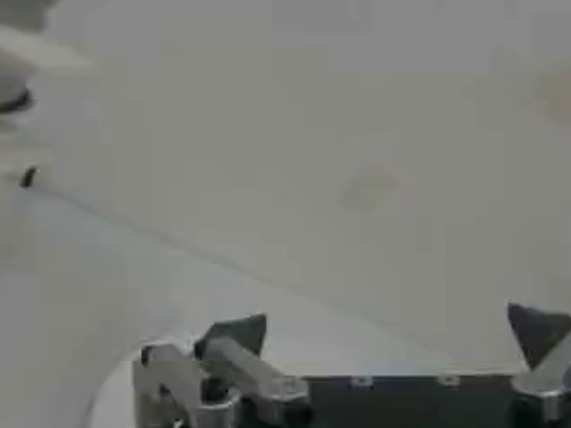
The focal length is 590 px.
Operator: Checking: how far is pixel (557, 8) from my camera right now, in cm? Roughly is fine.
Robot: It's 59 cm away.
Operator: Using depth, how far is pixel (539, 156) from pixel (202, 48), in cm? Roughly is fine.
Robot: My estimate is 39 cm.
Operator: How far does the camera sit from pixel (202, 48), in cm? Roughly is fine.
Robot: 65 cm from the camera.
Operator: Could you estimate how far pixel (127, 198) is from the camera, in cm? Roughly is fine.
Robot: Approximately 69 cm.
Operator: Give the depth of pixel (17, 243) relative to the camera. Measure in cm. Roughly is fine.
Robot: Around 57 cm.
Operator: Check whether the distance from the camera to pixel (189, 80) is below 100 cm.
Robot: Yes.
